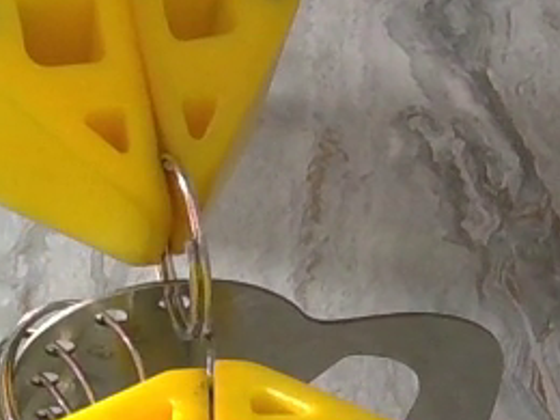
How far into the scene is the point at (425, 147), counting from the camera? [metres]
0.503 m
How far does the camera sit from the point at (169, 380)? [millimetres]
89 mm
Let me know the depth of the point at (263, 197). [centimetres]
46.9 cm
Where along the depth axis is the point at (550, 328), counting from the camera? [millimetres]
435 mm
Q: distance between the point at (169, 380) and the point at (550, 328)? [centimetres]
37.6 cm
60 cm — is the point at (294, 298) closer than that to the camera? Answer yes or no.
yes
